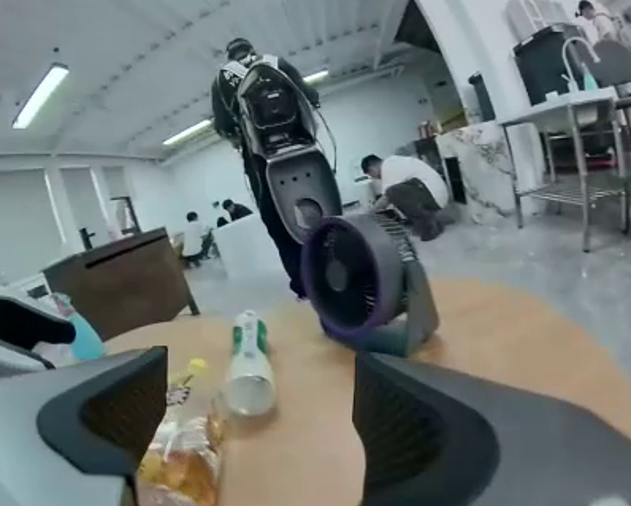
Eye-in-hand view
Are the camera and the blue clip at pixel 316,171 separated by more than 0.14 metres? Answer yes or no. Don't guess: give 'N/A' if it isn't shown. N/A
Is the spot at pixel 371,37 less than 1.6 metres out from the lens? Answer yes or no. No
